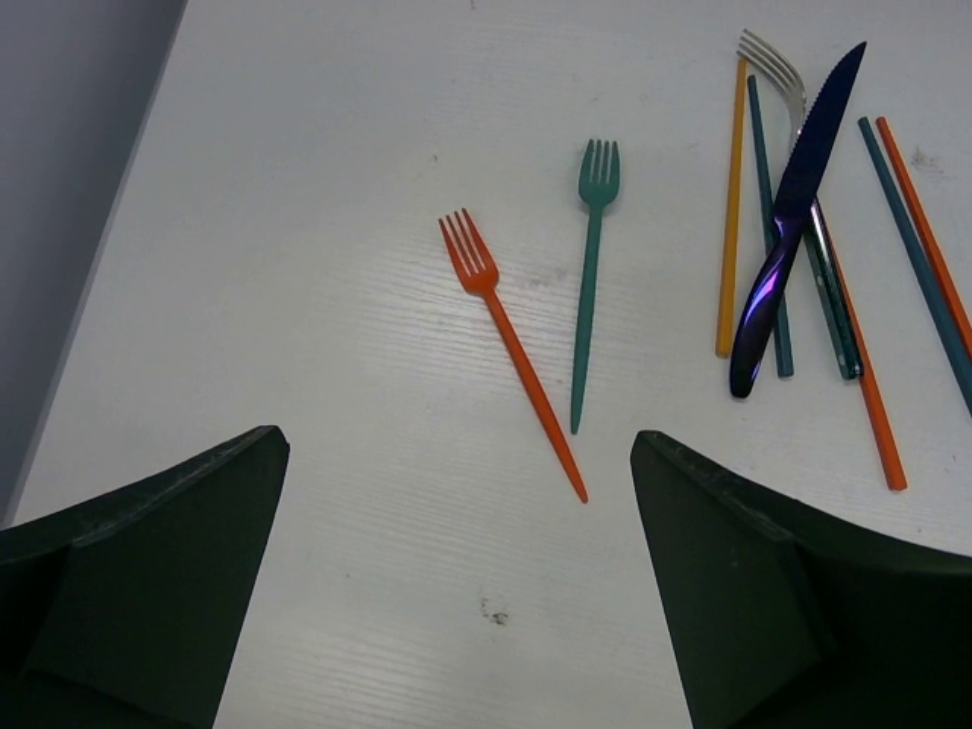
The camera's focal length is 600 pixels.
(1) Does the teal fork at <590, 274> lie on the left-hand or right-hand side of the gripper?
A) right B) left
Solution: A
(2) sideways offset the orange fork at <514, 348> vs gripper
A) right: 0.024 metres B) left: 0.024 metres
Solution: A
(3) If the end effector travels 0.3 metres straight along where it's pointed, does it stop short of the orange fork at <514, 348>?
A) No B) Yes
Solution: A
